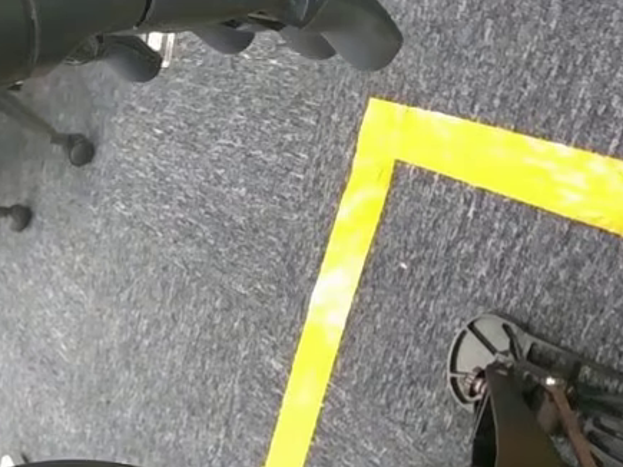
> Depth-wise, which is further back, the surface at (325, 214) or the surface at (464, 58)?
The surface at (325, 214).
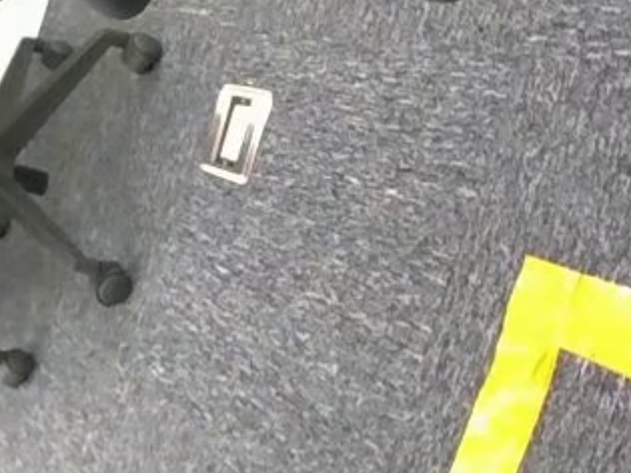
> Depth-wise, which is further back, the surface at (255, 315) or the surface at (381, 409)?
The surface at (255, 315).
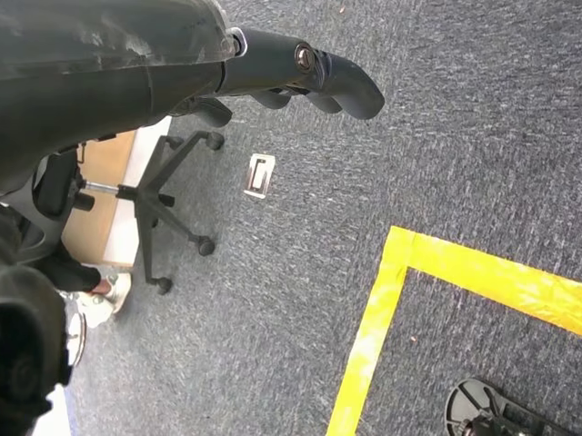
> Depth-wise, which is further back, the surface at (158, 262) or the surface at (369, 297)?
The surface at (158, 262).
